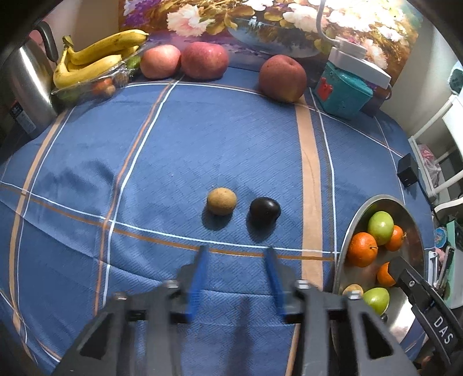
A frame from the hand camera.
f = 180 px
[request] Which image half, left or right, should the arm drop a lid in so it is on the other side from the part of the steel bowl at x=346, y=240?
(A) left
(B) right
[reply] A
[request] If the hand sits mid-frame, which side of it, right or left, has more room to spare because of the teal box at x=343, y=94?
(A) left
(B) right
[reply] A
